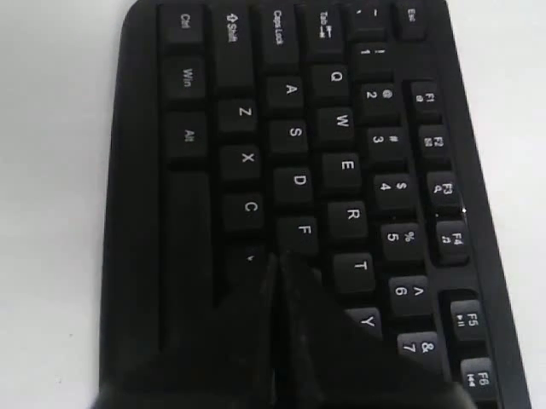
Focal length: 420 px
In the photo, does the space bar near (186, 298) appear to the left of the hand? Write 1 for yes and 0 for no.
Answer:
1
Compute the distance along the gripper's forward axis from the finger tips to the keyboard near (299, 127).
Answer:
about 0.058 meters
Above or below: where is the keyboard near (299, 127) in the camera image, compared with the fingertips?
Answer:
above
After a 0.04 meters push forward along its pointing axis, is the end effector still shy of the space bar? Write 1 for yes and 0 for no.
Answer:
0
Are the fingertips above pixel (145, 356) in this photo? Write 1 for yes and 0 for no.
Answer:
1
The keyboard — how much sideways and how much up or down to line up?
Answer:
right by 0.009 meters, then up by 0.039 meters
